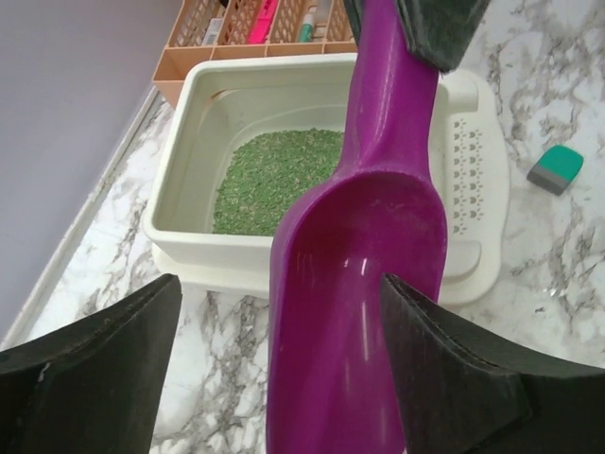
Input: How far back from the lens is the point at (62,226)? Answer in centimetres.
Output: 62 cm or so.
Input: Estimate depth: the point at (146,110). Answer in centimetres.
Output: 69 cm.
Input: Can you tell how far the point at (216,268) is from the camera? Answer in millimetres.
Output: It's about 447 mm away.
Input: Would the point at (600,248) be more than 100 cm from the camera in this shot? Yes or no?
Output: no
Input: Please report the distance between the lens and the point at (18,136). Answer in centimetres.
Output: It's about 52 cm away.
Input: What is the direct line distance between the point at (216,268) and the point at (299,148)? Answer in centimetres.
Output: Approximately 22 cm.
